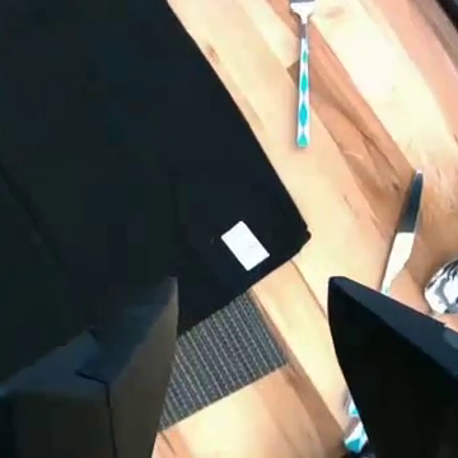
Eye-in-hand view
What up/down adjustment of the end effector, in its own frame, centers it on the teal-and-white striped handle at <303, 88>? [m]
It's 0.043 m up.
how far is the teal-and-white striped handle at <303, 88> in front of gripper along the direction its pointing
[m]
I'd say 0.312 m.
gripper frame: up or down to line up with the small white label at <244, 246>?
For pointing at the small white label at <244, 246>, the required vertical shift in gripper coordinates is down.
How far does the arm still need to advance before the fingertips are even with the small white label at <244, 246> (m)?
Still 0.265 m.
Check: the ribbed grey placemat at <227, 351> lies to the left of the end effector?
Yes
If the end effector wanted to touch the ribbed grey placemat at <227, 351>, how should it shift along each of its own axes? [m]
Shift 0.011 m left, 0.189 m down and 0.230 m forward.
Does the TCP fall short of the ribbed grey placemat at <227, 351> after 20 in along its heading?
No
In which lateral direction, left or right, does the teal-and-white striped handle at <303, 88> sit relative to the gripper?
That's right.
